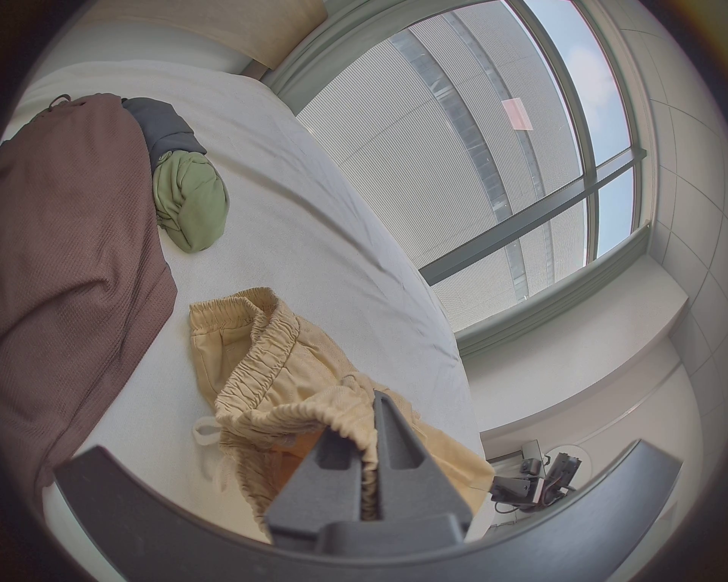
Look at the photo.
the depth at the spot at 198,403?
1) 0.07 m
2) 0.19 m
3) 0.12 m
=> 3
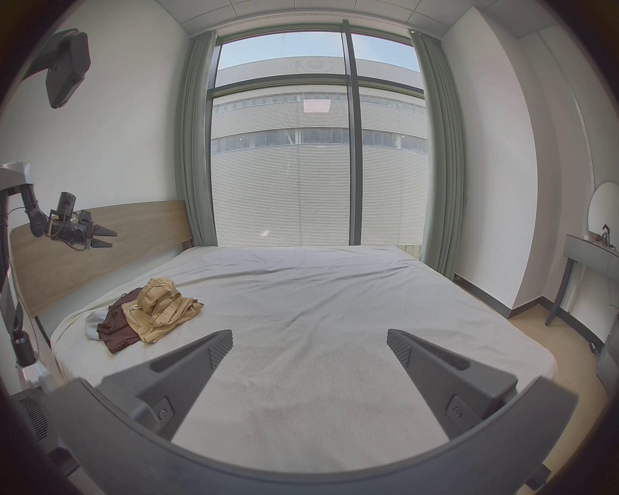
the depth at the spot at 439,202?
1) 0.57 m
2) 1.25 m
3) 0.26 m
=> 2
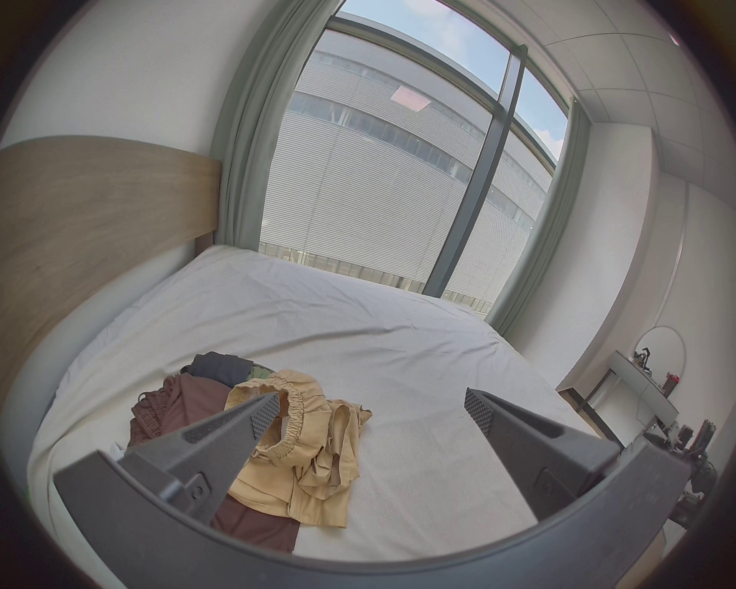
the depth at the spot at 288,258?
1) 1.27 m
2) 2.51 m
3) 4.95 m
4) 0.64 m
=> 1
